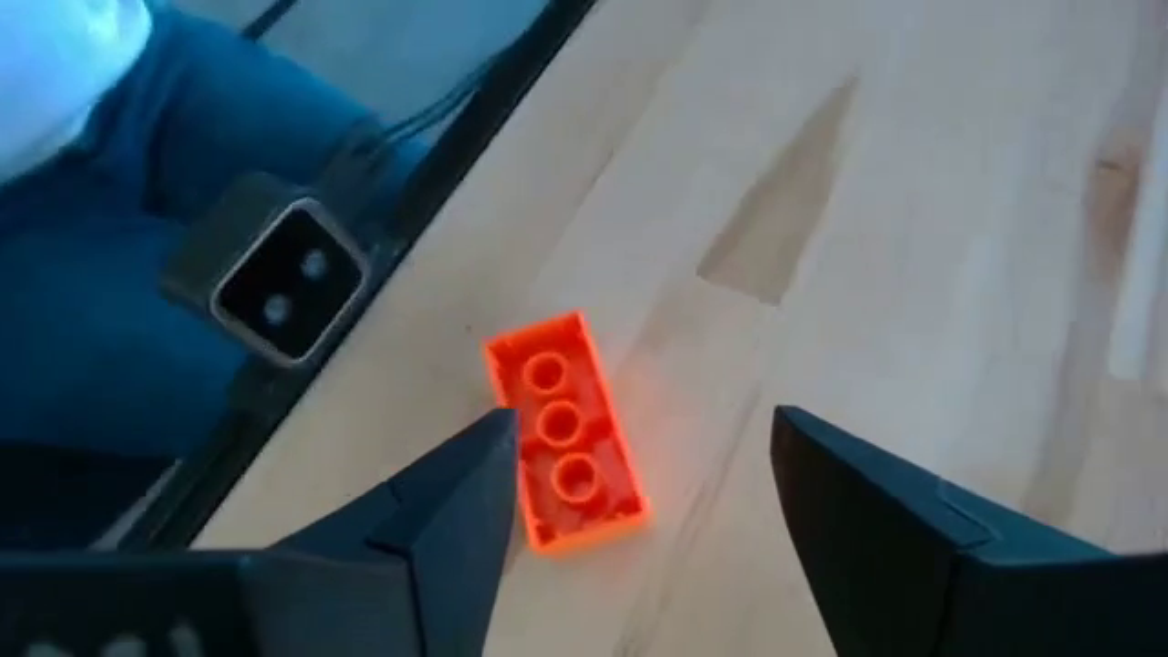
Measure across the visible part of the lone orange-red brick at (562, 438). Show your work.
Actual size ≈ 6.4 cm
Edges: (529, 327), (594, 542)
Apparent size = √((594 - 529)² + (542 - 327)²) = 225 px
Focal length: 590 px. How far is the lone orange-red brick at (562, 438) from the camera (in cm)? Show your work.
Distance from the camera = focal length × actual size / apparent size = 590 × 6.4 / 225 = 16.8 cm
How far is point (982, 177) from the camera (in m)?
0.211
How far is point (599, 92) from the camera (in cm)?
25.1
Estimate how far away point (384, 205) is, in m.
0.231
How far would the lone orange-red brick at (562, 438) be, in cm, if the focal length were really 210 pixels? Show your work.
Distance from the camera = focal length × actual size / apparent size = 210 × 6.4 / 225 = 6.0 cm
